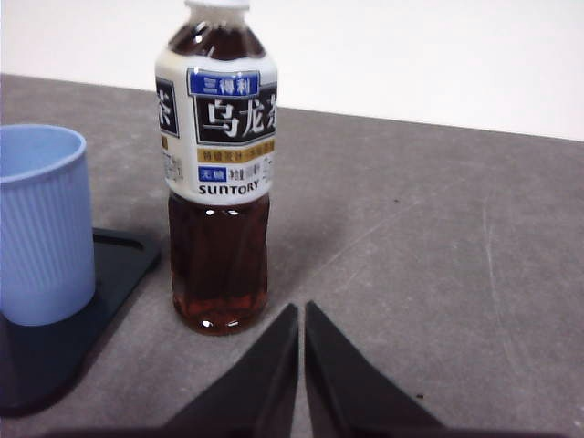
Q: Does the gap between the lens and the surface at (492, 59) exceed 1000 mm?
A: no
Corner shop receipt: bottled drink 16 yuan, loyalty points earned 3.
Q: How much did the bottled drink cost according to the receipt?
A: 16 yuan
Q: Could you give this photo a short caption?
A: Oolong tea bottle beside a cup
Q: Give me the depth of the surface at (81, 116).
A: 580 mm
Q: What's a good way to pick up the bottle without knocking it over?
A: Grip its middle and lift straight up
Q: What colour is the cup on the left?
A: The cup is light blue.
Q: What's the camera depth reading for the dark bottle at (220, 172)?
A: 202 mm
